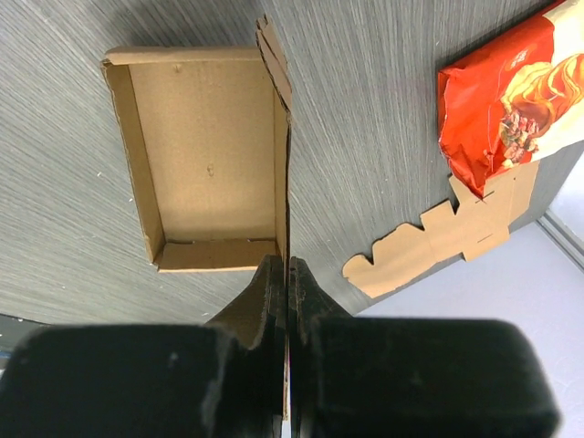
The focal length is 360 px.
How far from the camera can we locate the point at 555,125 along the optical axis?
1.214 feet

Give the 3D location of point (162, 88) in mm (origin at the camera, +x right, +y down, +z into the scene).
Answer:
(-69, -70, 188)

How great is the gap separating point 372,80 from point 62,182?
234mm

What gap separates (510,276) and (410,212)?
42.3 cm

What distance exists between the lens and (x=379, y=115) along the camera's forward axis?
0.31 m

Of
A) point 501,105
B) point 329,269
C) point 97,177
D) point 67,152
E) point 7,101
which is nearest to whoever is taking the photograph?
point 7,101

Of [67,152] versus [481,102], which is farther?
[481,102]

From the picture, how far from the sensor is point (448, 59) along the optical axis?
0.943ft

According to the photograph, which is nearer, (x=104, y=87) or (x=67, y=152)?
(x=104, y=87)

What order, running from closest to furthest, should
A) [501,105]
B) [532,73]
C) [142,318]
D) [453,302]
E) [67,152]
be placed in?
1. [67,152]
2. [532,73]
3. [501,105]
4. [142,318]
5. [453,302]

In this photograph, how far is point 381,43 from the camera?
0.820 ft

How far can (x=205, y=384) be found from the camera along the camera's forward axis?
0.03 meters

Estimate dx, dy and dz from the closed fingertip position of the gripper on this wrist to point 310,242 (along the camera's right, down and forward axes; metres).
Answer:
(0.025, 0.008, 0.289)

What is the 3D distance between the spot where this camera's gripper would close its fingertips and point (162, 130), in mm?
111

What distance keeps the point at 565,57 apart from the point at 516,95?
43mm

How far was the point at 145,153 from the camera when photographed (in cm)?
20.8

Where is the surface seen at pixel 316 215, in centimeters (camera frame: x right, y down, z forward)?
(2.6, -0.6, 39.6)

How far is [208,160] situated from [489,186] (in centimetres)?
41.3

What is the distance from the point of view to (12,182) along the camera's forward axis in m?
0.23

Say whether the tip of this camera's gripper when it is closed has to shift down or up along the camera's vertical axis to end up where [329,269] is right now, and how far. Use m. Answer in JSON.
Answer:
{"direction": "down", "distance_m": 0.053}

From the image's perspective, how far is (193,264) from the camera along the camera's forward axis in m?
0.24

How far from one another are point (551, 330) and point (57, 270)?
81.6 centimetres

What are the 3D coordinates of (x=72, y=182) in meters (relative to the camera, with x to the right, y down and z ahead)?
(-0.150, -0.026, 0.242)

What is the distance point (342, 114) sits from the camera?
0.953ft

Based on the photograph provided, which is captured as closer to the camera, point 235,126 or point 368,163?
point 235,126

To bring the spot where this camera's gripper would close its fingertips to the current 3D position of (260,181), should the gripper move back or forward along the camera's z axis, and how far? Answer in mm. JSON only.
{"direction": "forward", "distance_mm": 76}

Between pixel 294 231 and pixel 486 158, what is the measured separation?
8.99 inches
